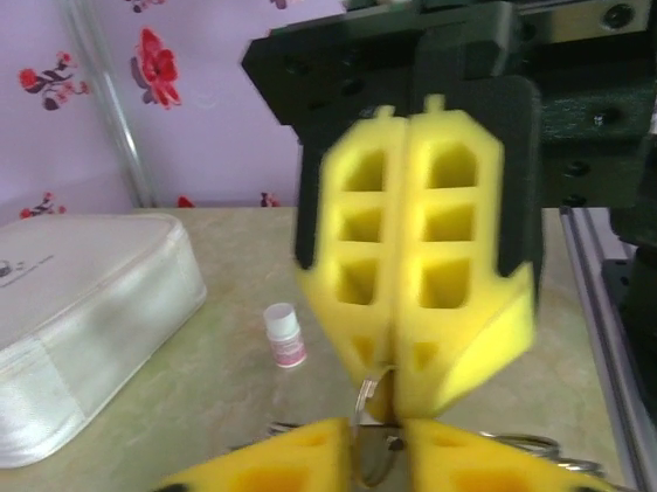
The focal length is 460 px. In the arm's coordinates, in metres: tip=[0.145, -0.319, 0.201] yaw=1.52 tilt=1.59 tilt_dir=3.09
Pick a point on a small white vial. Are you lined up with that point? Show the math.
Small white vial: pixel (282, 325)
Spot straight below the gripper: (379, 410)
Gap right in the picture ~ -0.098 m
Gap up in the picture ~ 0.238 m
Picture right, in the arm's axes = (cos(yaw), sin(yaw)) = (cos(1.52), sin(1.52)) = (0.051, 0.999)
Picture up, in the arm's axes = (-sin(yaw), cos(yaw)) = (-0.999, 0.051)
Move = gap right * picture right + gap up * picture up = -0.098 * (0.051, 0.999) + 0.238 * (-0.999, 0.051) = (-0.243, -0.086) m
Target = tip + move = (0.145, -0.319) + (-0.243, -0.086) = (-0.098, -0.405) m
Length of the move = sqrt((-0.243)**2 + (-0.086)**2) = 0.258 m
Lined up (within 0.02 m)? 0.258 >= 0.02, so no
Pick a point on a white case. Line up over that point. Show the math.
White case: pixel (97, 288)
Spot straight below the gripper: (379, 410)
Gap right in the picture ~ -0.246 m
Gap up in the picture ~ 0.249 m
Picture right, in the arm's axes = (cos(yaw), sin(yaw)) = (cos(1.52), sin(1.52)) = (0.051, 0.999)
Picture up, in the arm's axes = (-sin(yaw), cos(yaw)) = (-0.999, 0.051)
Move = gap right * picture right + gap up * picture up = -0.246 * (0.051, 0.999) + 0.249 * (-0.999, 0.051) = (-0.261, -0.233) m
Target = tip + move = (0.145, -0.319) + (-0.261, -0.233) = (-0.116, -0.552) m
Length of the move = sqrt((-0.261)**2 + (-0.233)**2) = 0.350 m
Lined up before moving (within 0.02 m)? 0.350 >= 0.02, so no
